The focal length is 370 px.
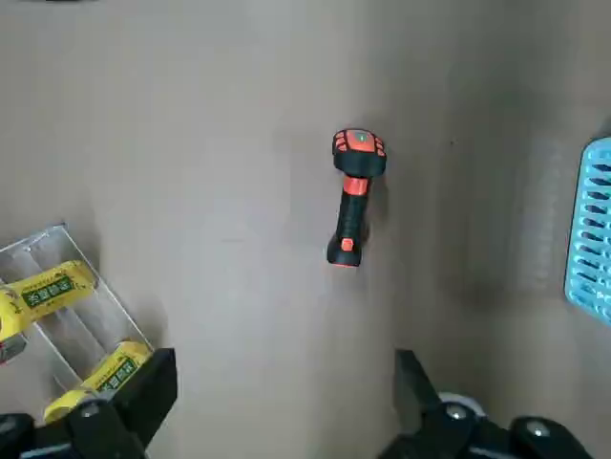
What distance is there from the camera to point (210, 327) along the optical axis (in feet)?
1.991

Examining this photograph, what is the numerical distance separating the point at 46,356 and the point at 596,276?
86.8 centimetres

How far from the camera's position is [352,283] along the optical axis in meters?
0.592

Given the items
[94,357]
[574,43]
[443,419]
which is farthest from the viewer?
[94,357]

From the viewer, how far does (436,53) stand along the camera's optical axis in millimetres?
537

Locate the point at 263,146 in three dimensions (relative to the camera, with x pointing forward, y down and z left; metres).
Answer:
(0.561, -0.133, 0.067)

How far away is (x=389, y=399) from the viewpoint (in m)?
0.622

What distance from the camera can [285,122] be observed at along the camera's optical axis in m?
0.555

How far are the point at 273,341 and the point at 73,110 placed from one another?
47.5 centimetres

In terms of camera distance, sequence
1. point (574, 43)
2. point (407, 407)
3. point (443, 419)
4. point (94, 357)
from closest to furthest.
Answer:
point (443, 419), point (407, 407), point (574, 43), point (94, 357)

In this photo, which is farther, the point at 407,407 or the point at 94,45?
the point at 94,45

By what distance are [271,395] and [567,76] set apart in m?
0.677

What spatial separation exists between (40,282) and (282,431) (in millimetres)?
442

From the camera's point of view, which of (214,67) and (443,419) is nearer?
(443,419)

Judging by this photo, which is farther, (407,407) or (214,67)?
(214,67)

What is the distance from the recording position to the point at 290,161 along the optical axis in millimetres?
564

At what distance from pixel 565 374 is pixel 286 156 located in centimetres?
58.2

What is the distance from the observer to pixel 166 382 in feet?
0.457

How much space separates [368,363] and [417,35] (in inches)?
20.16

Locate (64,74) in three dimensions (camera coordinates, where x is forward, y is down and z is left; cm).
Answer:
(54.9, -24.0, 36.3)

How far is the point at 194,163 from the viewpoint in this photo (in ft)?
1.857

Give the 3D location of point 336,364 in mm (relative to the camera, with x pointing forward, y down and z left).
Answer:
(614, 216, -49)

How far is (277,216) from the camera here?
577 mm
